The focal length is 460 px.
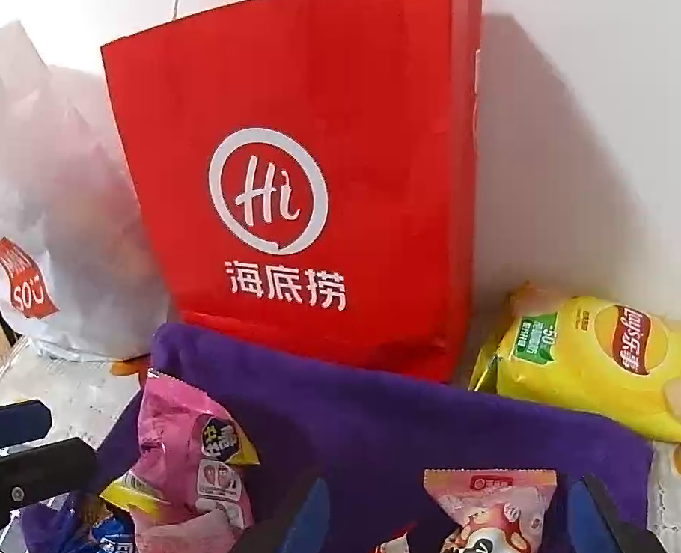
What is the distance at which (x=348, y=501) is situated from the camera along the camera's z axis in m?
0.254

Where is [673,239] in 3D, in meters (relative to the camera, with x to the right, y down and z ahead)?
(0.248, -0.039, 0.286)

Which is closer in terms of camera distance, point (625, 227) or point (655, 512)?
point (655, 512)

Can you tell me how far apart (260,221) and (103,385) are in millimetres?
234

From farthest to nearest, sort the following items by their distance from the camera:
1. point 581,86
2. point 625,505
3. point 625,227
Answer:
point 625,227, point 581,86, point 625,505

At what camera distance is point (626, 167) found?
27.6 centimetres

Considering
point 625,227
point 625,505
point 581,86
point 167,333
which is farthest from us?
point 167,333

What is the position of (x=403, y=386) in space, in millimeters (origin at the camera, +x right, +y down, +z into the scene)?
(40, 71, 289)

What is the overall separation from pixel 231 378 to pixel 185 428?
0.092 meters

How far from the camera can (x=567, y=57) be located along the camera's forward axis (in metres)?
0.253

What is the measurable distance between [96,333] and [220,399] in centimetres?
14.9

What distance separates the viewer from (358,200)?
249 millimetres

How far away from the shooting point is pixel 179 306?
371 mm

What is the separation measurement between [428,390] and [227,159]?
0.191 metres

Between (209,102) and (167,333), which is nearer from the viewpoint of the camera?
(209,102)

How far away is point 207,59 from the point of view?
23.3 cm

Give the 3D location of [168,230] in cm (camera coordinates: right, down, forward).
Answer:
(-12.7, -3.7, 32.4)

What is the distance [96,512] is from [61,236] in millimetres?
205

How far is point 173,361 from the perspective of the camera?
341 mm

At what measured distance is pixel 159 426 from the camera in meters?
0.248

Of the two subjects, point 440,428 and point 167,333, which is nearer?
point 440,428

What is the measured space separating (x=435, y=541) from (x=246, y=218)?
0.224 metres

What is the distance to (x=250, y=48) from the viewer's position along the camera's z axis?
22.0cm
